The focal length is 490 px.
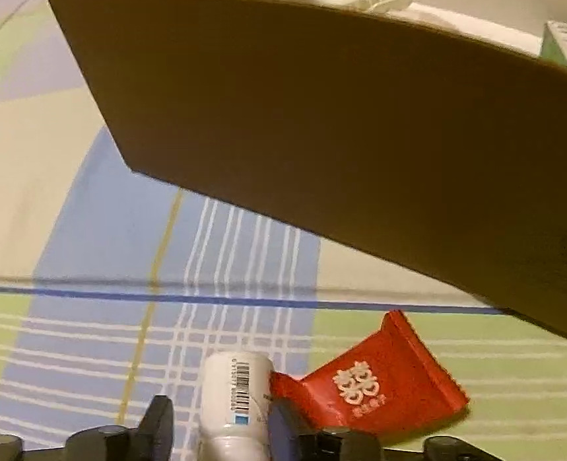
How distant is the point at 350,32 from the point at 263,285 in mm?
122

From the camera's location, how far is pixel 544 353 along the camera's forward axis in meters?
0.188

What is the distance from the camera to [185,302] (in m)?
0.220

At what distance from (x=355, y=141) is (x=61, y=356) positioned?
0.160 m

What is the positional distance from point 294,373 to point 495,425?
0.281 ft

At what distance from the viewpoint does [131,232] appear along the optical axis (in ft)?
0.808

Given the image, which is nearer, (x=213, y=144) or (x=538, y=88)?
(x=538, y=88)

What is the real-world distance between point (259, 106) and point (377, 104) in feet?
0.158

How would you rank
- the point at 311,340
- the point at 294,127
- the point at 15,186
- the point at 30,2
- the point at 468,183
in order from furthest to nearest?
the point at 30,2, the point at 15,186, the point at 311,340, the point at 294,127, the point at 468,183

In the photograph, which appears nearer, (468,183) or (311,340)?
(468,183)

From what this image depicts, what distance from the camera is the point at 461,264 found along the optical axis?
19.5cm

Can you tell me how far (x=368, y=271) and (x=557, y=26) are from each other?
0.749 feet

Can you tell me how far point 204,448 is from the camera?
0.160 meters

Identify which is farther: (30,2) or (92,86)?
(30,2)

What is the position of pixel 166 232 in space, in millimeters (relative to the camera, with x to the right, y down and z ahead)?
(-59, 0, 245)

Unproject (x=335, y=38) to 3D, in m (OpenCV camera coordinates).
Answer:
(0.017, -0.058, 0.141)

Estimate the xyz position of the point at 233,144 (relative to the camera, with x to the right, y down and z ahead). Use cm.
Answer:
(-2.1, -3.7, 20.9)

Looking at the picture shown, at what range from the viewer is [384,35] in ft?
0.432

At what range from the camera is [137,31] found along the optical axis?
0.178 meters

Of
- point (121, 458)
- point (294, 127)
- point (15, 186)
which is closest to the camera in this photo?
point (121, 458)

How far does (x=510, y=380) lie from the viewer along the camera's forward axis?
18.2 cm

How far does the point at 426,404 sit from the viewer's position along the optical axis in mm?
167

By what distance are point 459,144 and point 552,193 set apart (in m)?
0.034
